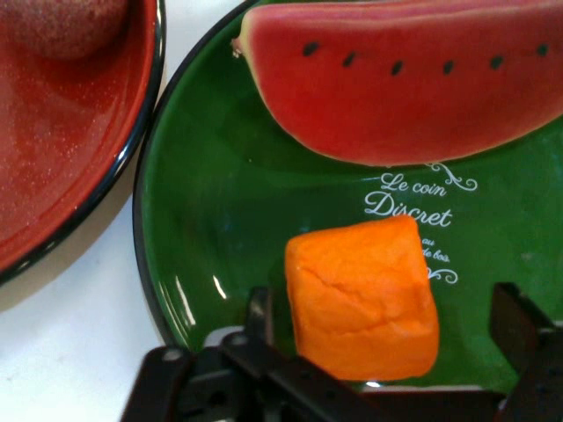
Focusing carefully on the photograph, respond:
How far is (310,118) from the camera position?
208mm

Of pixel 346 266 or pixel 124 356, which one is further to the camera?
pixel 124 356

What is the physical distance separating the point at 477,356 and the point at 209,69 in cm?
16.8

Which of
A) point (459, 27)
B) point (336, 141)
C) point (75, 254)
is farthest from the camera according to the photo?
point (75, 254)

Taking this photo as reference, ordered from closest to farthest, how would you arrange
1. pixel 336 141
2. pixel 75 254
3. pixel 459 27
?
pixel 459 27 → pixel 336 141 → pixel 75 254

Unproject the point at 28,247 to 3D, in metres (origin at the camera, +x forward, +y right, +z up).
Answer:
(0.204, -0.096, -0.014)

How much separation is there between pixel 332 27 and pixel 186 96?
0.080 m

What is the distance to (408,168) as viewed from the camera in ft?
0.811

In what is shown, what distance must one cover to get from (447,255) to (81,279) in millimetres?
164

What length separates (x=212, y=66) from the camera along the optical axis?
0.764ft

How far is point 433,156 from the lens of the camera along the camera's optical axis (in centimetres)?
23.9

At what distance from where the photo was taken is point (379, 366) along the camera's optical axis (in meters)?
0.181

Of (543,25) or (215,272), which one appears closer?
(543,25)

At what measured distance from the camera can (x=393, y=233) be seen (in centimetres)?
18.4

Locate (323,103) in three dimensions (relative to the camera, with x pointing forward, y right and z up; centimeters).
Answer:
(20.2, 1.6, 4.1)

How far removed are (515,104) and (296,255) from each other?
0.360ft

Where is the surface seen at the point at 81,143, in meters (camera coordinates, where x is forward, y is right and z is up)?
(0.252, -0.095, 0.031)

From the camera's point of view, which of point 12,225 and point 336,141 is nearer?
point 336,141

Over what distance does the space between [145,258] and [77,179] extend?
6.3 cm

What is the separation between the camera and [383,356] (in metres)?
0.180

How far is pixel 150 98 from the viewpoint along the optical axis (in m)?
0.221

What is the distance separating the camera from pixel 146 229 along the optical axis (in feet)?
0.696
